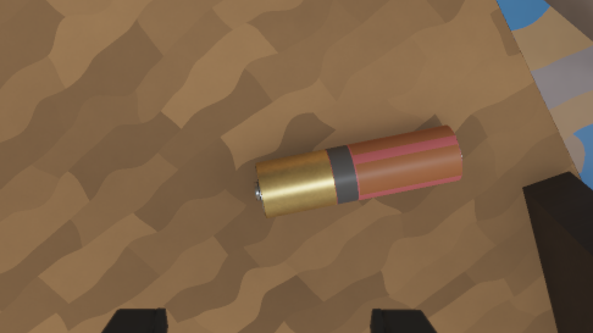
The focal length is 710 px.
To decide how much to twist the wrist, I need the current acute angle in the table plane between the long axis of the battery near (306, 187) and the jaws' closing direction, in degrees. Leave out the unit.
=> 10
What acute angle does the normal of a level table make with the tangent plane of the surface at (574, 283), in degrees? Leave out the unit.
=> 0
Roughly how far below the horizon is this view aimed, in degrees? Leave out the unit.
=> 65
